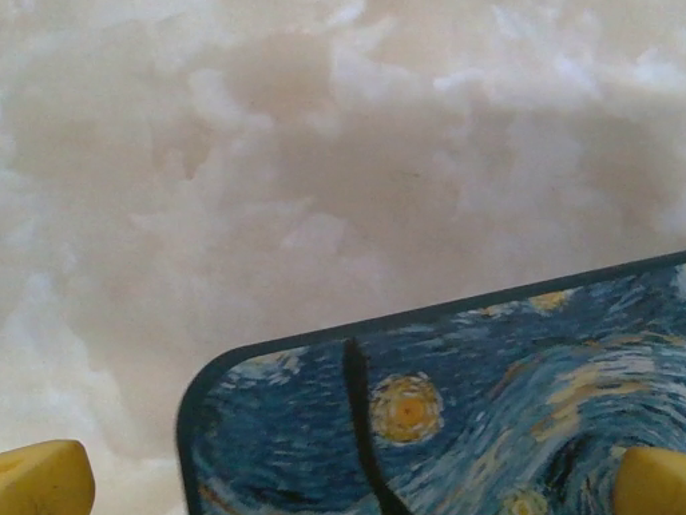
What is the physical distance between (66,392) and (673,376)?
0.530 feet

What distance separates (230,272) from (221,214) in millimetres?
20

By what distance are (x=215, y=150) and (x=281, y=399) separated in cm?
11.4

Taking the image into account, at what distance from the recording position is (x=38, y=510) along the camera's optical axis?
7.9cm

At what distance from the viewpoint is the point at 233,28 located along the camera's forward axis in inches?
7.65

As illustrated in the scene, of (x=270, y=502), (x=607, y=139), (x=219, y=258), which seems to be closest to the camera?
(x=270, y=502)

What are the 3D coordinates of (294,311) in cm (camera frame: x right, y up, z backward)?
(-1.6, -1.7, -17.1)

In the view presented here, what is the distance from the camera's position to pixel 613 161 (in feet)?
0.63

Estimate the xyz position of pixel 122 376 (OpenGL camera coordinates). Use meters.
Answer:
(-0.069, -0.037, -0.162)

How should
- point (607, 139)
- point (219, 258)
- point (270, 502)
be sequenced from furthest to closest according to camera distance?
point (607, 139)
point (219, 258)
point (270, 502)

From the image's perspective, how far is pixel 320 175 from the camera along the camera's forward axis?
183 millimetres

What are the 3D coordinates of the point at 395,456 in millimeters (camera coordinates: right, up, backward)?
(9, -35, -91)

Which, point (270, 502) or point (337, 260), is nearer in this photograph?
point (270, 502)

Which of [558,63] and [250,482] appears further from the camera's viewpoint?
[558,63]

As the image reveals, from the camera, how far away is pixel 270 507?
8.8cm

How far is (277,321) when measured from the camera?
6.68 inches

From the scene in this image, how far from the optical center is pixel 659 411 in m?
0.10

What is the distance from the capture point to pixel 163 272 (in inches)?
6.73

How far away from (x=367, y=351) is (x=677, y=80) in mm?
185

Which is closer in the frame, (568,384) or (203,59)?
(568,384)

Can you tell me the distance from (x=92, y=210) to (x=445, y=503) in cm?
14.4

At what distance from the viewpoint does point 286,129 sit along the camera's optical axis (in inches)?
7.33

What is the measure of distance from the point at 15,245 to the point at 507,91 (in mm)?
178
